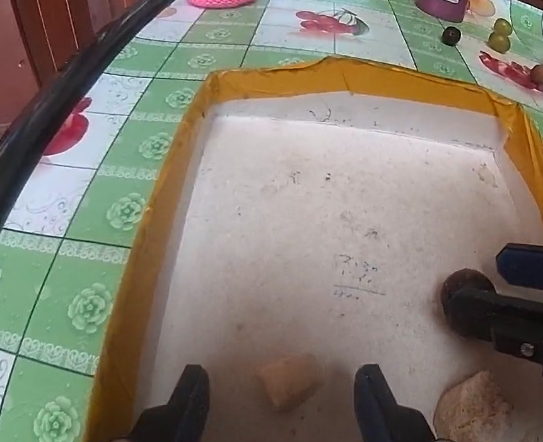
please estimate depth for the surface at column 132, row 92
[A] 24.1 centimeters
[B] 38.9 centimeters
A
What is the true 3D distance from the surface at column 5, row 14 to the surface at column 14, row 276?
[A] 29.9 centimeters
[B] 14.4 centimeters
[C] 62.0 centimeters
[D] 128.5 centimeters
D
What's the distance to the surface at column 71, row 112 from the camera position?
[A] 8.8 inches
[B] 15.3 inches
A
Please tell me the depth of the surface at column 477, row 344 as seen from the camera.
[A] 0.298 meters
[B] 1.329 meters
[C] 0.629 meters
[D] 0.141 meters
D
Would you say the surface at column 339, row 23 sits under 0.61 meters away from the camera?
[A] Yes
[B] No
A
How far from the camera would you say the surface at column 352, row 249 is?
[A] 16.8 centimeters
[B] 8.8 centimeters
A
